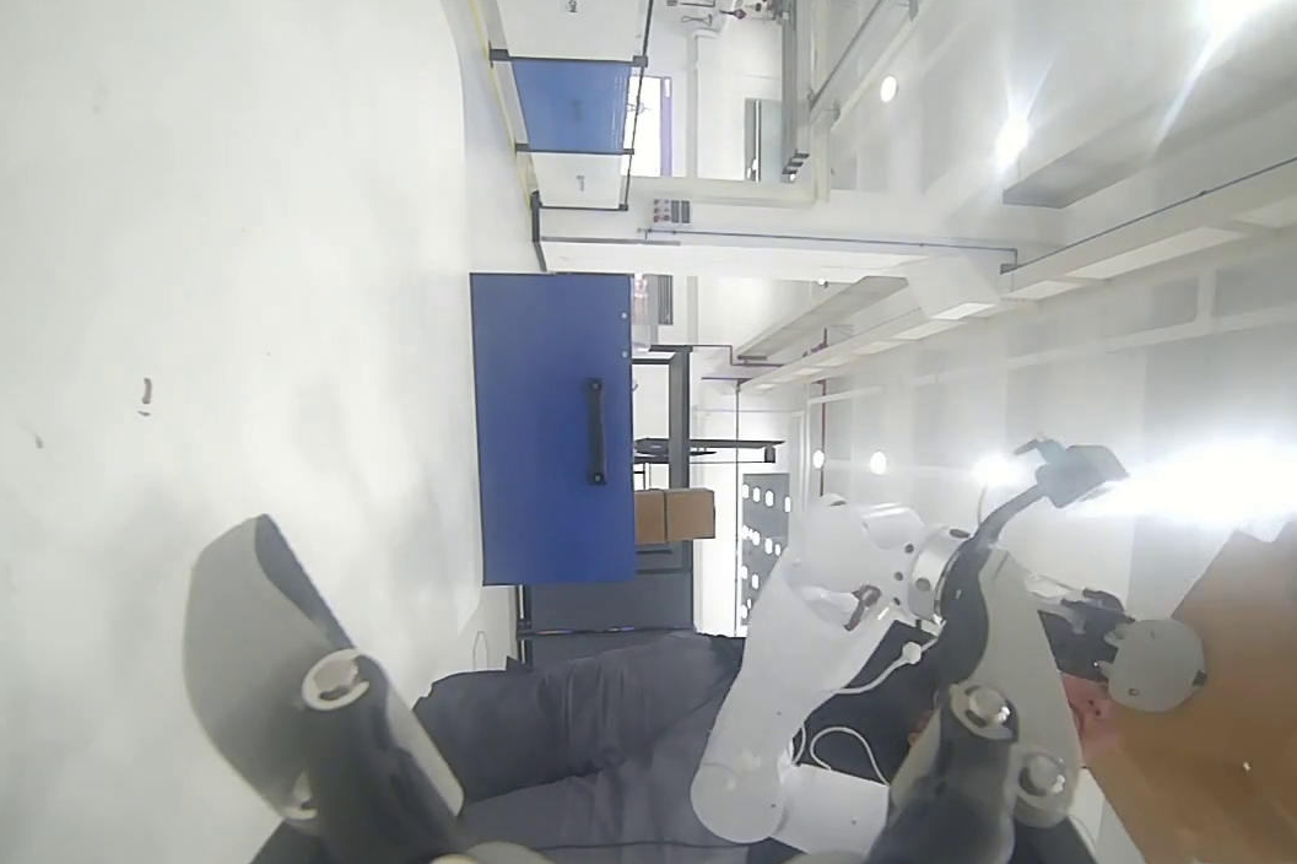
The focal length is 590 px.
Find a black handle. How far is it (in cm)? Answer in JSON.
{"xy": [592, 384], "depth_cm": 74.3}
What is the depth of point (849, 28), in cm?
532.3
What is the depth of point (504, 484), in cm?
72.1
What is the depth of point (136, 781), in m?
0.158
